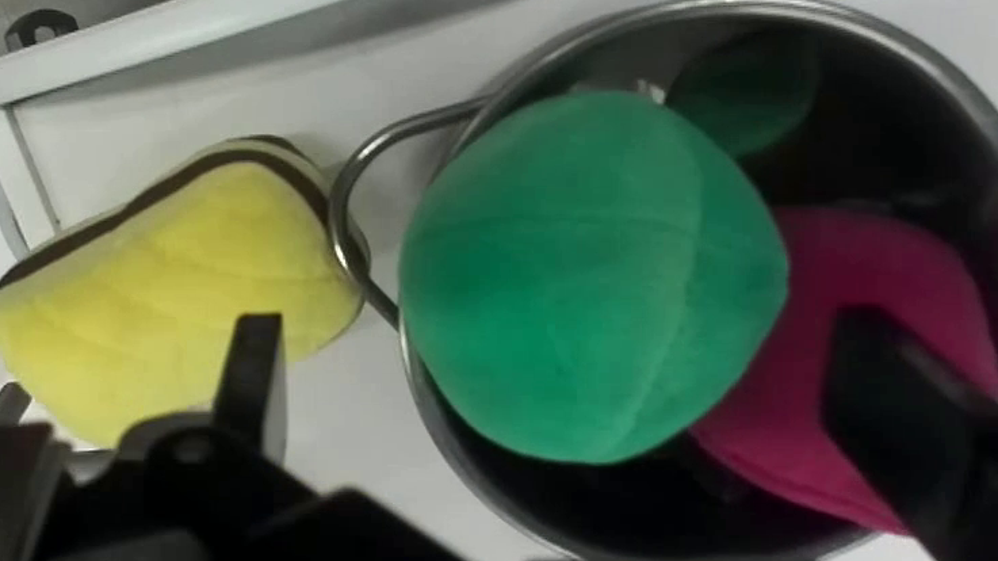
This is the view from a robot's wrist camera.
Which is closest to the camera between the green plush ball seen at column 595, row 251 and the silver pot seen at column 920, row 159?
The green plush ball.
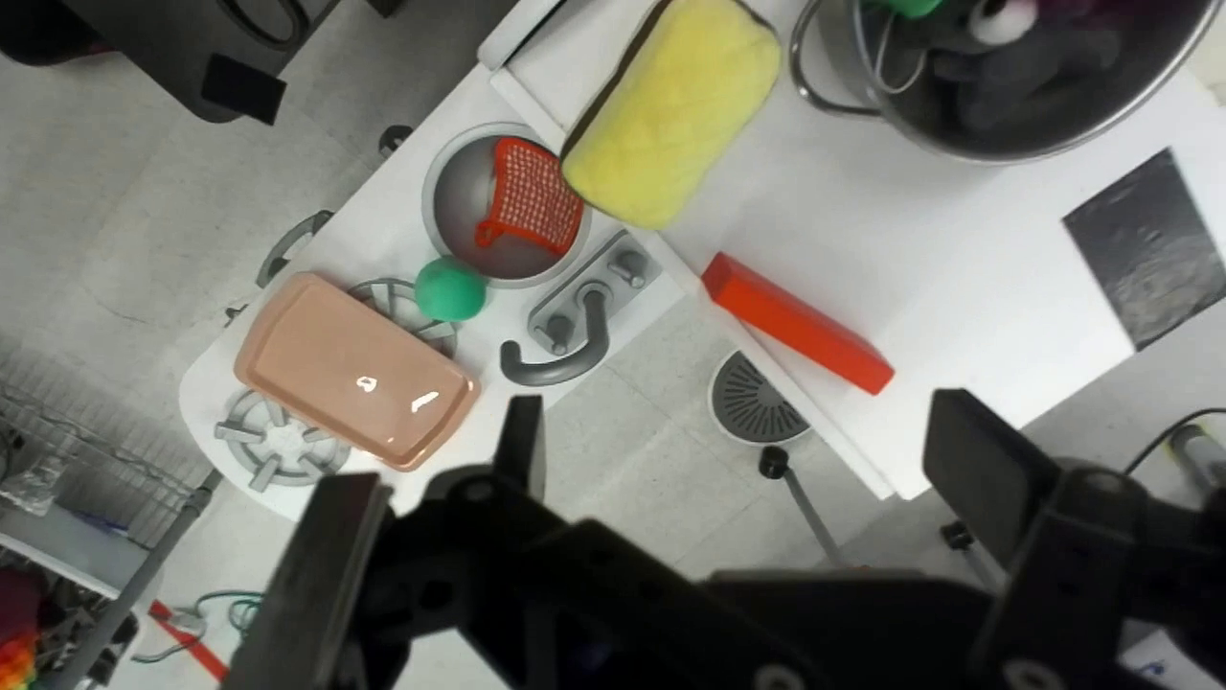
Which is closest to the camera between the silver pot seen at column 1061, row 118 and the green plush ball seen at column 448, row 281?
The silver pot.
